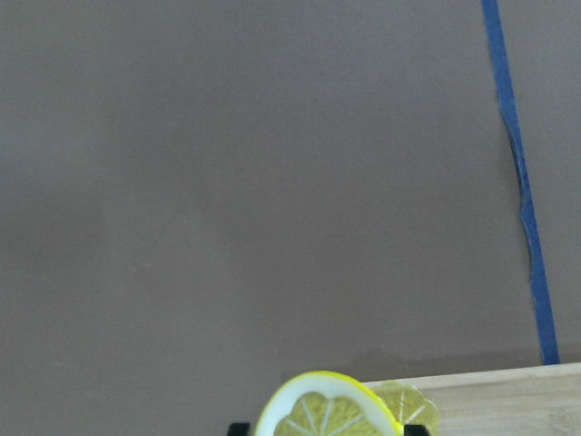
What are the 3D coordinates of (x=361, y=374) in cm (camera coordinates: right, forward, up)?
(4.5, 27.2, -10.2)

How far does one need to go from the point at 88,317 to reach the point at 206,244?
0.100 metres

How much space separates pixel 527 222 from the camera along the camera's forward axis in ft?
0.869

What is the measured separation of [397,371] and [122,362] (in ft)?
0.614

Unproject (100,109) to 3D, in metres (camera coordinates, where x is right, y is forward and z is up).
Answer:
(-0.138, 0.304, 0.078)

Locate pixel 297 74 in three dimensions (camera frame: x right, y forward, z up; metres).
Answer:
(0.004, 0.288, 0.098)

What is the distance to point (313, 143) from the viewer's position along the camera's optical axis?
28.4 cm

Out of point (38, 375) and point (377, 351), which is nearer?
point (377, 351)

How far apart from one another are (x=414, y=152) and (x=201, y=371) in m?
0.205

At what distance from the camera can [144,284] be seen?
0.293 metres

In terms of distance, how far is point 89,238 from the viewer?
0.983 feet

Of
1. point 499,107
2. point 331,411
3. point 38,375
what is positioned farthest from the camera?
point 38,375

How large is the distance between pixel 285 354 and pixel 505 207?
0.561ft

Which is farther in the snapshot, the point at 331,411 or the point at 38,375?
the point at 38,375

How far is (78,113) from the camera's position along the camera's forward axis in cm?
30.6

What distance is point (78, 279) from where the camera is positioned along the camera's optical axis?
0.299m

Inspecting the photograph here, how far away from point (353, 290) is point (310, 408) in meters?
0.132

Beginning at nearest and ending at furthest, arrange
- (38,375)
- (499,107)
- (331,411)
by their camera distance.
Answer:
(331,411), (499,107), (38,375)

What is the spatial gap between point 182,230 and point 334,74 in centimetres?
15.0

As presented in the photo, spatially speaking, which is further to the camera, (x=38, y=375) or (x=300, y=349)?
(x=38, y=375)

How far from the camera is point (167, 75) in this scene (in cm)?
29.9

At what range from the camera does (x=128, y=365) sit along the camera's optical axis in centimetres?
29.1

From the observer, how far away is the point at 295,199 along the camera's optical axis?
0.284 m
